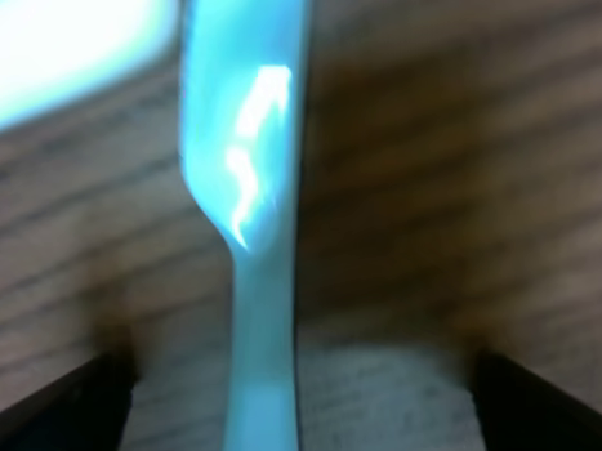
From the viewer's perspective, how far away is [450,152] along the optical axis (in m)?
0.082

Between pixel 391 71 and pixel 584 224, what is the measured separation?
5.1 centimetres

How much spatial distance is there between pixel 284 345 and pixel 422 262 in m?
0.036

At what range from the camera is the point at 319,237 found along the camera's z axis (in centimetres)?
8.7

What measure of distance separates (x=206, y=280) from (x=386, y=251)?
0.039 metres

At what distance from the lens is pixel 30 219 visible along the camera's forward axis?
0.284 ft

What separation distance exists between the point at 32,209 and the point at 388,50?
0.256 ft

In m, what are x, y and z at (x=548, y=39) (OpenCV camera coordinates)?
(0.045, -0.034, 0.076)

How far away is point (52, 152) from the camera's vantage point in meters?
0.082

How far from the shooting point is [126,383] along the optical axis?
91 mm

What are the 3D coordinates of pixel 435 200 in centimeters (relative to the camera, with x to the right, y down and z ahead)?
(2.7, -0.5, 8.5)

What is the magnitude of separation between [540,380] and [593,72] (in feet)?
0.190

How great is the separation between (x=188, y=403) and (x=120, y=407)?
0.017m

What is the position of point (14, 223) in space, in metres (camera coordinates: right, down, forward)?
(-0.060, 0.000, 0.087)

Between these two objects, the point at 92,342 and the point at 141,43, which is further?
the point at 92,342

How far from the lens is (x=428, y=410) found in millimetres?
100

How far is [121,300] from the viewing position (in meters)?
0.092

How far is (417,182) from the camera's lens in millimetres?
84

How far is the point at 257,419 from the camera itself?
10.0 centimetres
